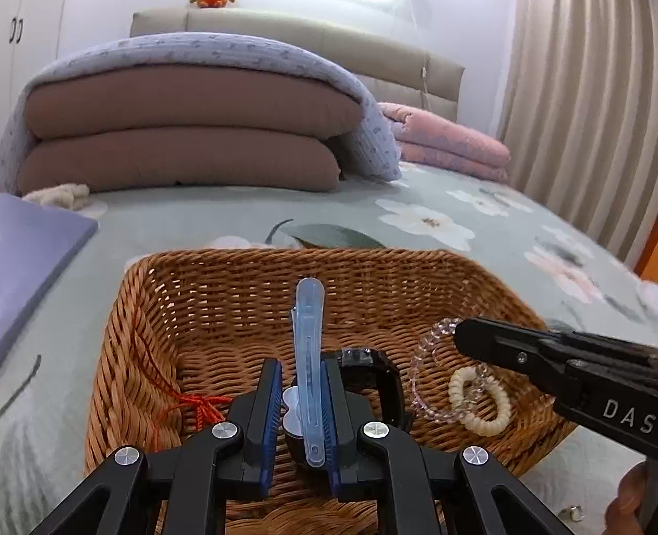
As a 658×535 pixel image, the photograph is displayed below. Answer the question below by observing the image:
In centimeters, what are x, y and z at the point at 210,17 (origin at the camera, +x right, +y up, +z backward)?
(-53.6, 122.6, -113.4)

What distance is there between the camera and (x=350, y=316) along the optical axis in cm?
25.1

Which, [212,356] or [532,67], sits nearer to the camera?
[212,356]

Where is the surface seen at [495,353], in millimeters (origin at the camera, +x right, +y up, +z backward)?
(77, -38, -129)

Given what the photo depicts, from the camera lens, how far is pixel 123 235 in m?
0.337

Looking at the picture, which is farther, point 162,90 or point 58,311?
point 162,90

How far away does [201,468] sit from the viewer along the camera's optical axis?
61 millimetres

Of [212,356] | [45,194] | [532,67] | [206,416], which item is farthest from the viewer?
[532,67]

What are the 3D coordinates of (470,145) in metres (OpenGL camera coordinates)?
(0.619, 0.529, -1.236)

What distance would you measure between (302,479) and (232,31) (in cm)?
170.4

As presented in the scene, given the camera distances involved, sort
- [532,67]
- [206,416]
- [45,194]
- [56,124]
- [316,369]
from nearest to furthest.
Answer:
[316,369]
[206,416]
[45,194]
[56,124]
[532,67]

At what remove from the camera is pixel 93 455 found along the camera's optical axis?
0.076 m

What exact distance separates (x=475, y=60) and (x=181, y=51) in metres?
2.151

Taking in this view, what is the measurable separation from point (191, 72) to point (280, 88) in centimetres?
16.0

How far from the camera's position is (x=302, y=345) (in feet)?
0.422

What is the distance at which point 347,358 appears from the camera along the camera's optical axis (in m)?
0.150

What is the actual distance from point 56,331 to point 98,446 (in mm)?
176

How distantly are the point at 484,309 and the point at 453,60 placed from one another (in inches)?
85.28

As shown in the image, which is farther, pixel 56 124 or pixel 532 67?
pixel 532 67

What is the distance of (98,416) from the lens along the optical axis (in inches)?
3.50

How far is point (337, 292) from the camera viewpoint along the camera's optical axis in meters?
0.244

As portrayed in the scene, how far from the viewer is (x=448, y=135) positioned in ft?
3.915

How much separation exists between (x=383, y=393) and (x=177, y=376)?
0.124m
